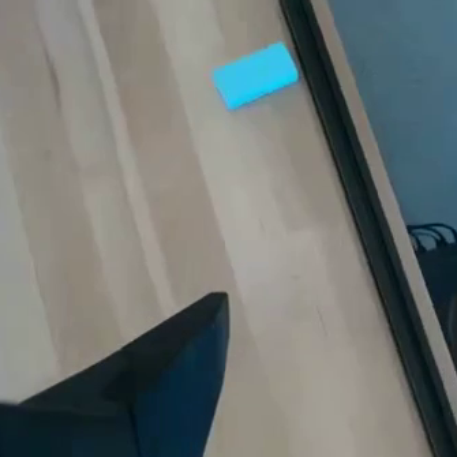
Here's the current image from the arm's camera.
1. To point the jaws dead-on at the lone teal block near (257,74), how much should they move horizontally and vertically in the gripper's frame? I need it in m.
It's 0.038 m to the left and 0.059 m up.
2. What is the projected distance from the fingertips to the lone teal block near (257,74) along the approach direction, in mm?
That'd be 271 mm.
